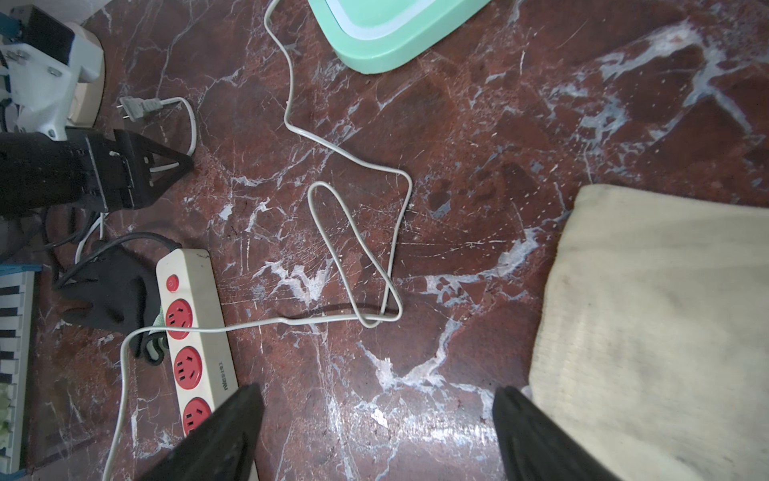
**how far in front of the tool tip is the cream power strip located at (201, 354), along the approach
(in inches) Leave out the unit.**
4.7

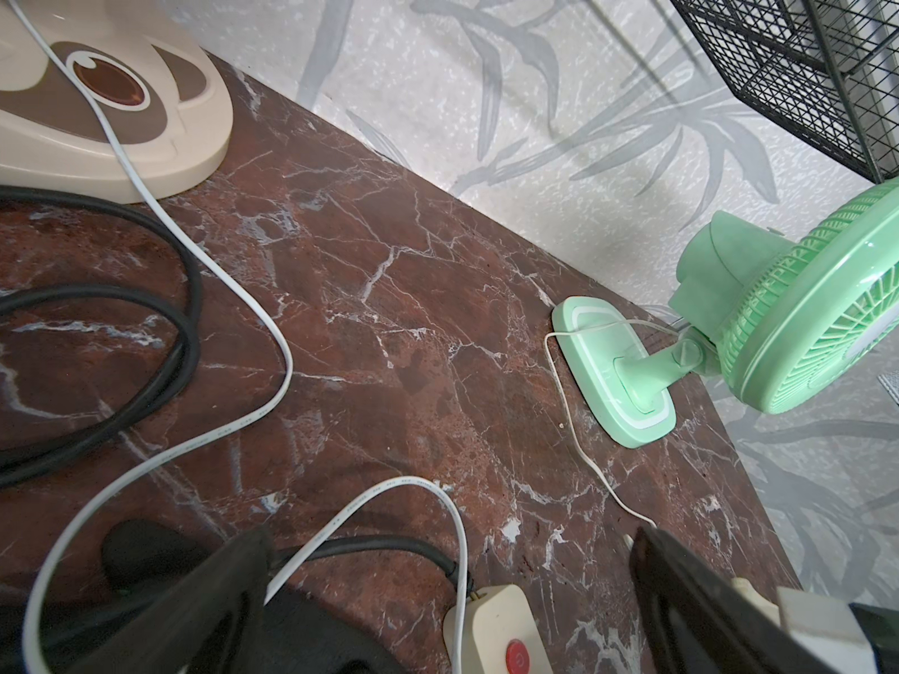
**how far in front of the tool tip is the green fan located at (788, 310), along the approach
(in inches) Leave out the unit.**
8.0

